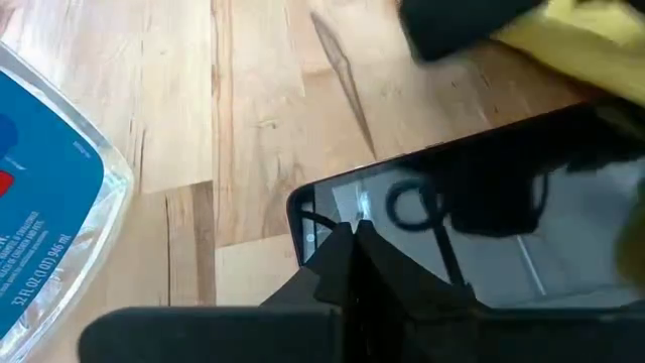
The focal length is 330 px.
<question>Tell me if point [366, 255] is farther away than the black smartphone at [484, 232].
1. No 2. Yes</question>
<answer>1</answer>
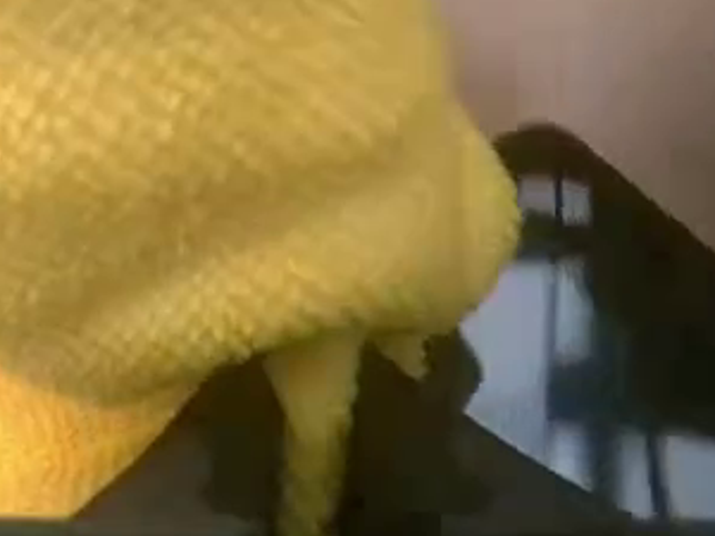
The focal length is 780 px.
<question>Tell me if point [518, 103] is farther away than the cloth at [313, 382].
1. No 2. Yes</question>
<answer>2</answer>
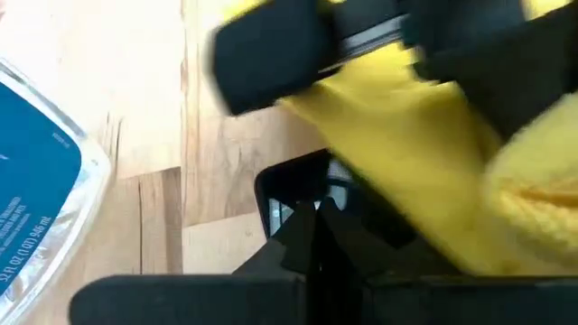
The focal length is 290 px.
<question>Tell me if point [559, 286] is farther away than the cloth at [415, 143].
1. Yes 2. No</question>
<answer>2</answer>
